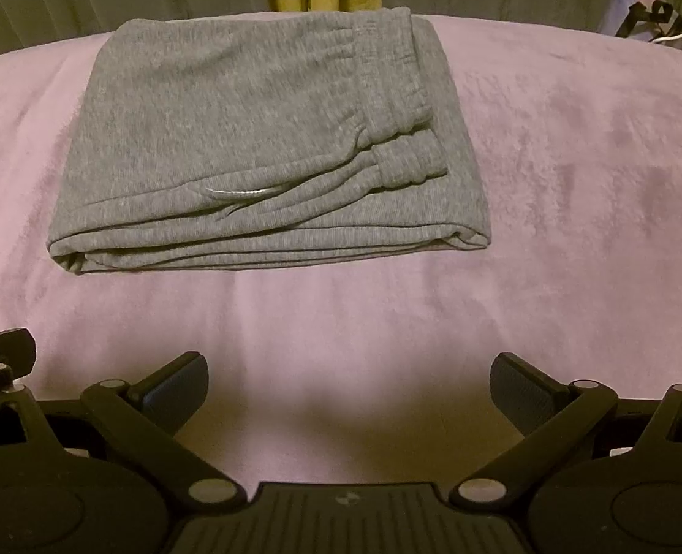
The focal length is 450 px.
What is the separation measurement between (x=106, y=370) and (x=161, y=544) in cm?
28.6

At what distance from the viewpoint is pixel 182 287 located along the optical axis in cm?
31.7

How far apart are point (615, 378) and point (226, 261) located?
29.3 centimetres

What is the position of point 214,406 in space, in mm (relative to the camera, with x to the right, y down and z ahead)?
(-83, 86, 283)

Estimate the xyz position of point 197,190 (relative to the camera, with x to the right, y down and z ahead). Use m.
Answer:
(-0.094, -0.056, 0.283)

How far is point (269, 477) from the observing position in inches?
10.33

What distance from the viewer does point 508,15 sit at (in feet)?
3.599

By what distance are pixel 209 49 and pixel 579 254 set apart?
35.1cm

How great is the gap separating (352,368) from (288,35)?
27.3 centimetres

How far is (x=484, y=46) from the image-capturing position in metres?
0.433

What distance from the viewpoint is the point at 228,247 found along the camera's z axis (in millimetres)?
306

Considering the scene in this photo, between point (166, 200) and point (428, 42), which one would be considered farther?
point (428, 42)

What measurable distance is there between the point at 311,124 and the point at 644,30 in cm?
97.9

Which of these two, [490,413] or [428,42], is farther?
[428,42]

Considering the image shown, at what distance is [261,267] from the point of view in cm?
32.4

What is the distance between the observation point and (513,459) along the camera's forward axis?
6.3cm

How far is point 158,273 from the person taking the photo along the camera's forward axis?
1.052 feet

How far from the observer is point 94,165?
0.303 meters

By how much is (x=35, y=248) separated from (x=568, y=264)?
1.439 ft

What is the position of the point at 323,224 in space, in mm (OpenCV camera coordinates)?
(-12, -36, 308)
